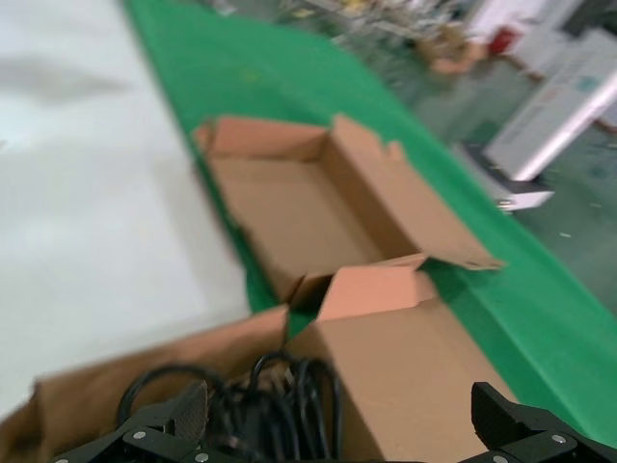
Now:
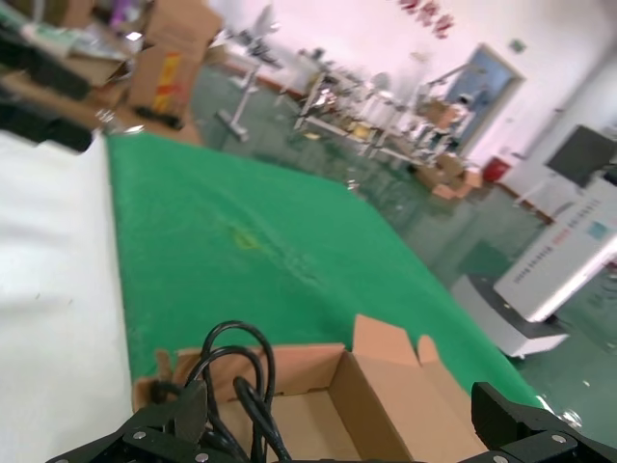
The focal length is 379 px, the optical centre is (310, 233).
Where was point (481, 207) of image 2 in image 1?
[484, 84]
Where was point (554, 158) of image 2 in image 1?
[571, 20]
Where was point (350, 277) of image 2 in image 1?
[336, 104]
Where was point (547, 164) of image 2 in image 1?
[562, 28]
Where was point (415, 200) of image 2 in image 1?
[416, 78]
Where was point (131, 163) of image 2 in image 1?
[148, 17]
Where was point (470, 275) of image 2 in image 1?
[464, 141]
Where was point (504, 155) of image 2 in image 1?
[512, 22]
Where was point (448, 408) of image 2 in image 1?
[408, 182]
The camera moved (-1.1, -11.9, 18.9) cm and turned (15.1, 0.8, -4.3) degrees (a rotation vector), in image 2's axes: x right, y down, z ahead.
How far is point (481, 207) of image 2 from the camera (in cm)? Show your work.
Match in image 1: (484, 84)
Lens distortion: small
Corrected for the turn = (484, 84) rotated by (-15.1, -0.8, 4.3) degrees = (474, 203)
Disparity in x = 474 - 481 = -7 px, too small to triangulate
Estimated depth ≈ 517.1 cm
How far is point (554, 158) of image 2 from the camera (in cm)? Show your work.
Match in image 1: (571, 20)
Lens distortion: small
Corrected for the turn = (571, 20) rotated by (-15.1, -0.8, 4.3) degrees = (549, 155)
Disparity in x = 549 - 554 = -5 px, too small to triangulate
Estimated depth ≈ 585.1 cm
